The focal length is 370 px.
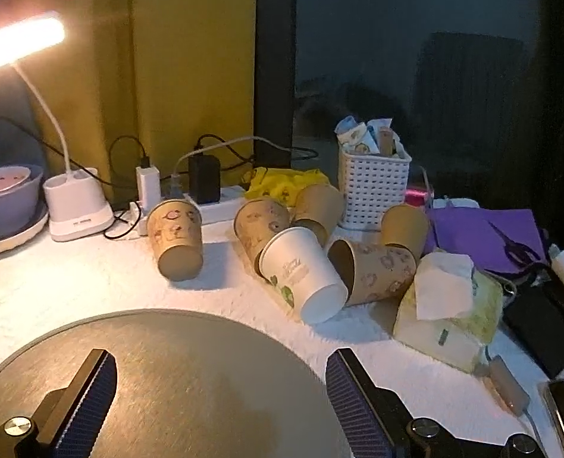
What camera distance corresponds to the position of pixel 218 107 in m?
0.529

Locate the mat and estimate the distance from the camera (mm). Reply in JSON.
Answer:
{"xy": [167, 402], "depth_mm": 255}

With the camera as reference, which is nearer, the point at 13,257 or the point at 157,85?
the point at 13,257

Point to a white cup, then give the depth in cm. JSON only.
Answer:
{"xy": [304, 272], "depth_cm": 35.0}

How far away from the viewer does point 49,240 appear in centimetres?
46.5

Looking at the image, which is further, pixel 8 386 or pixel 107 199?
pixel 107 199

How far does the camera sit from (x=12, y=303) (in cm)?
33.1

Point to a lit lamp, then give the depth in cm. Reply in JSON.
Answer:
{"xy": [6, 46], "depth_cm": 28.4}

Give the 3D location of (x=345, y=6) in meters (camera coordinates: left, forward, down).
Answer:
(-0.129, 0.566, -0.396)

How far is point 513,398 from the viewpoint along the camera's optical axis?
25.2cm

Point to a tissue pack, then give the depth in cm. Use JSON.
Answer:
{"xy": [453, 309], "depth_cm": 29.8}

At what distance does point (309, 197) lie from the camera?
19.79 inches

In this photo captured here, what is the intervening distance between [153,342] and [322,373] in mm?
158

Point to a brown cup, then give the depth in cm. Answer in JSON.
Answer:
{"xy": [174, 239], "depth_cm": 39.2}

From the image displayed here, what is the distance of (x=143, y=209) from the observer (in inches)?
20.03

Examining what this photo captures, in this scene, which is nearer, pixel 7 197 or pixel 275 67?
pixel 7 197

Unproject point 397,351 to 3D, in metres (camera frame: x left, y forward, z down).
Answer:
(-0.114, 0.329, 0.114)

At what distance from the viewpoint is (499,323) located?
35.2cm

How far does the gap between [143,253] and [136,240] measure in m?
0.038

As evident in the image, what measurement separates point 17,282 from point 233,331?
0.933 feet

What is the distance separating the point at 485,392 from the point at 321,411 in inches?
6.32

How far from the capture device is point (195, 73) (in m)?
0.491

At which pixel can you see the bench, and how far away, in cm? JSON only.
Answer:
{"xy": [0, 307], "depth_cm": 32.1}
